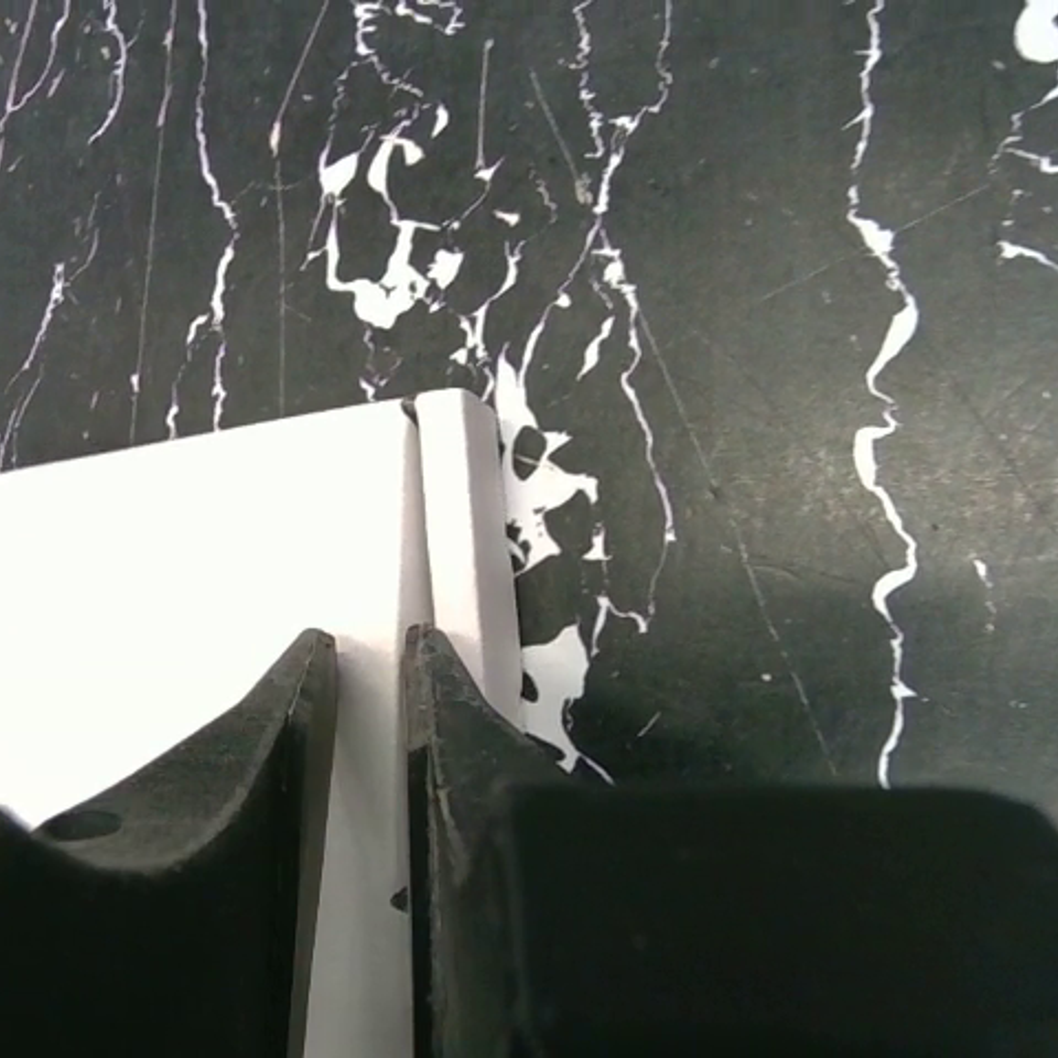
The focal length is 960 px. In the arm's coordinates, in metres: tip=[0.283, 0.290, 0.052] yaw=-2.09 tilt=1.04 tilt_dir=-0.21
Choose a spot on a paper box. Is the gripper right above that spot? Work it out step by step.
Paper box: at (164, 576)
Going straight down, the gripper lands at: (368, 651)
Error right in the picture: about -0.043 m
Error up in the picture: about 0.012 m
Picture right, in the arm's axes = (cos(yaw), sin(yaw)) = (cos(-2.09), sin(-2.09)) = (-0.496, -0.868)
Picture up, in the arm's axes = (-sin(yaw), cos(yaw)) = (0.868, -0.496)
Move = error right * picture right + error up * picture up = -0.043 * (-0.496, -0.868) + 0.012 * (0.868, -0.496) = (0.032, 0.031) m
Goal = tip + move = (0.283, 0.290) + (0.032, 0.031) = (0.315, 0.321) m
Length of the move = sqrt(0.032^2 + 0.031^2) = 0.045 m
Lined up (within 0.02 m)? 0.045 >= 0.02, so no
